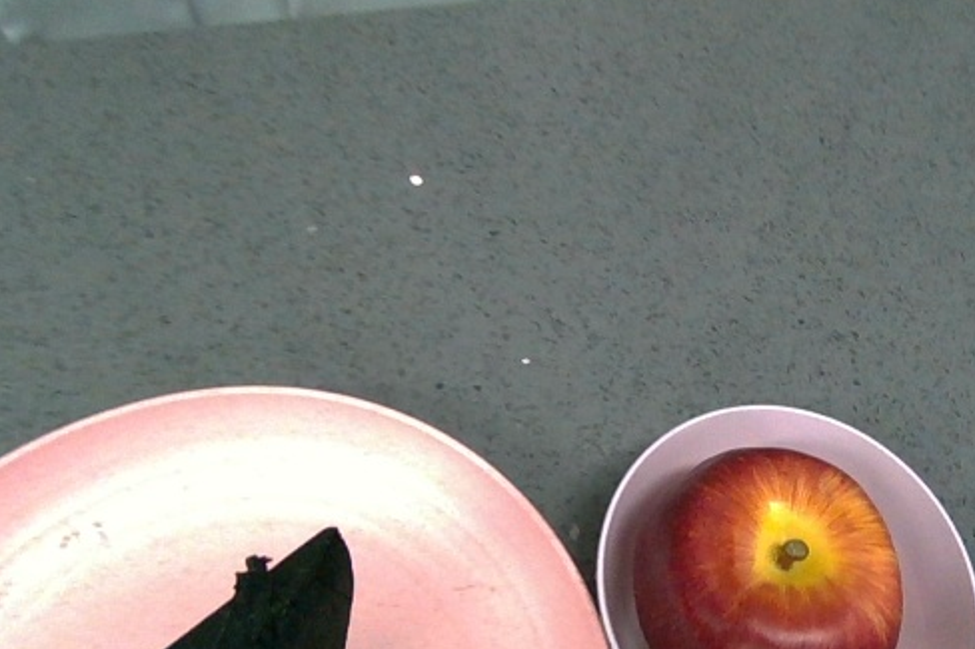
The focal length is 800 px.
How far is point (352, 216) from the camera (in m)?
0.345
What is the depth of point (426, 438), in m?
0.263
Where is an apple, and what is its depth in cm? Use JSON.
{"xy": [766, 562], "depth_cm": 21.5}
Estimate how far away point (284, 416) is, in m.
0.263
